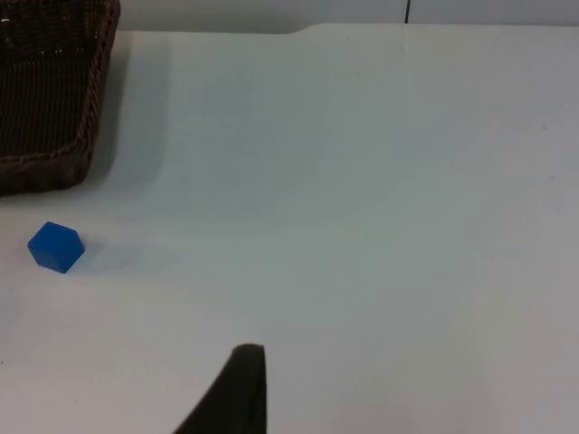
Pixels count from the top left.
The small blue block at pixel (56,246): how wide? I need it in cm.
4

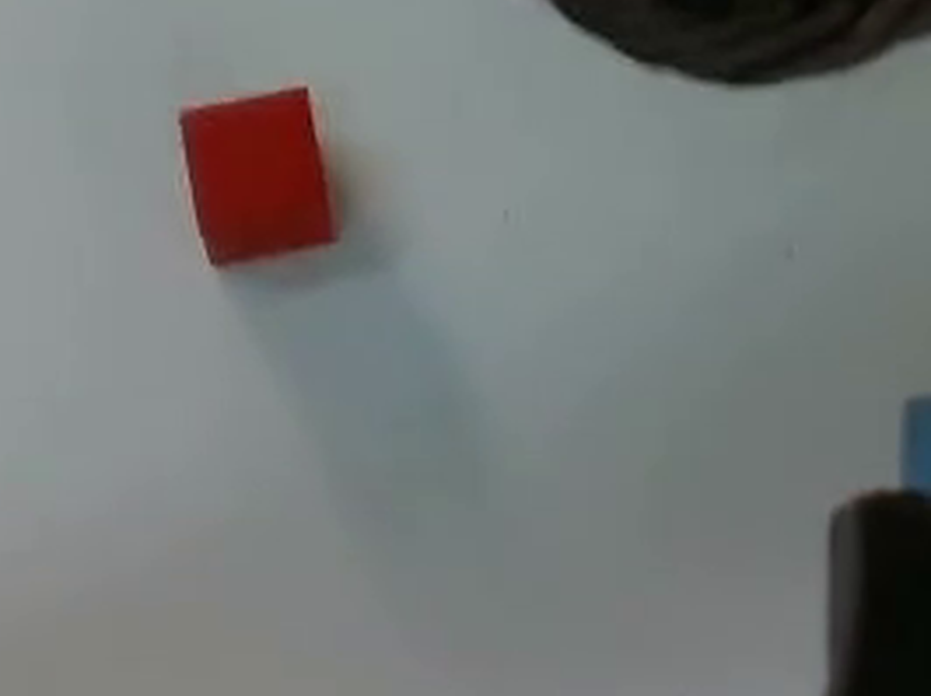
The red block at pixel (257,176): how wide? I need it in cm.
3

